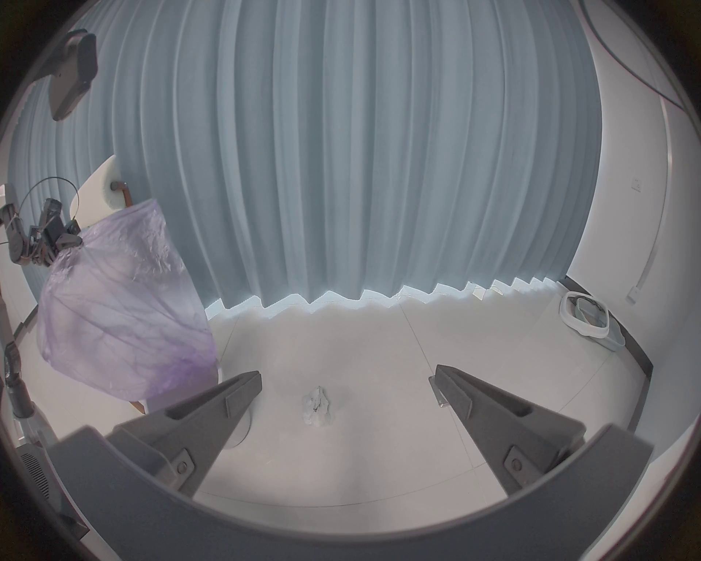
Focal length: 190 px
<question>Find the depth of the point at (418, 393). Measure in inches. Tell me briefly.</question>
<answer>From the viewpoint of this photo, the point at (418, 393) is 20.4 inches away.</answer>
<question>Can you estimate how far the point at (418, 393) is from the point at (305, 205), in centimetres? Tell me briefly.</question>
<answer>The estimated distance from the point at (418, 393) to the point at (305, 205) is 72.2 centimetres.</answer>
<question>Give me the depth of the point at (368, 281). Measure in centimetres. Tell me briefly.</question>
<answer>The distance from the camera to the point at (368, 281) is 84.2 centimetres.</answer>
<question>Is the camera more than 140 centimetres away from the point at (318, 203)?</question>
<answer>No.</answer>
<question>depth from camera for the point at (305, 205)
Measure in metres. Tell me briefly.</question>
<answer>The point at (305, 205) lies at roughly 0.614 metres from the camera.</answer>
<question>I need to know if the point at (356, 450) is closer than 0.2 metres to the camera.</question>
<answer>No.</answer>
